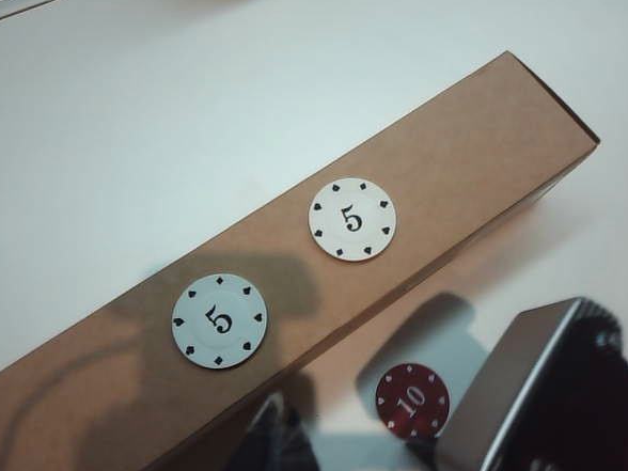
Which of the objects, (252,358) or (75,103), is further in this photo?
(75,103)

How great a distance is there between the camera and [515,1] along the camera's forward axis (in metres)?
0.33

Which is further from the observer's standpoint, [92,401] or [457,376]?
[457,376]

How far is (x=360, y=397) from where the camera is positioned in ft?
0.84

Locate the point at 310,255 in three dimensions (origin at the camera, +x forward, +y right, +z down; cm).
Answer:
(21.0, -0.2, 0.9)

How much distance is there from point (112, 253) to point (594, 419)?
244 millimetres

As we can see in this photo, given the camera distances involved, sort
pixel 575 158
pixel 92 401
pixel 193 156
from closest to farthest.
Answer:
1. pixel 92 401
2. pixel 575 158
3. pixel 193 156

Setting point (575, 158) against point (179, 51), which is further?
point (179, 51)

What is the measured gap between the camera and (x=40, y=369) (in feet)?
0.65

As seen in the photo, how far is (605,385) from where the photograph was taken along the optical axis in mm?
135

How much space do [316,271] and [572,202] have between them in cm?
17.8

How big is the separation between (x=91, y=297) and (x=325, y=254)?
14.4cm

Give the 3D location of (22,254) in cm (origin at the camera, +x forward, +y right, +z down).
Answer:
(27.8, -16.4, 1.1)

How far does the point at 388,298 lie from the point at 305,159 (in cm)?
11.2

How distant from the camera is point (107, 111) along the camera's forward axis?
0.30m

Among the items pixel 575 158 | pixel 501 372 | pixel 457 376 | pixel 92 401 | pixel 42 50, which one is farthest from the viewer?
pixel 42 50

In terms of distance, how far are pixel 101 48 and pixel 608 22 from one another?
1.107 ft

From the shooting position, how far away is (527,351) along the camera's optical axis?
0.14 metres

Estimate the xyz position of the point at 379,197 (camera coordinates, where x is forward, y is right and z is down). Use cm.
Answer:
(21.5, 2.9, -1.7)

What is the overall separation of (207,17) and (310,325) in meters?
0.23

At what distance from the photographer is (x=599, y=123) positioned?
0.30 metres

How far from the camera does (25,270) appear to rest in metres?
0.28

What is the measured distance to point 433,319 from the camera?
0.882 feet
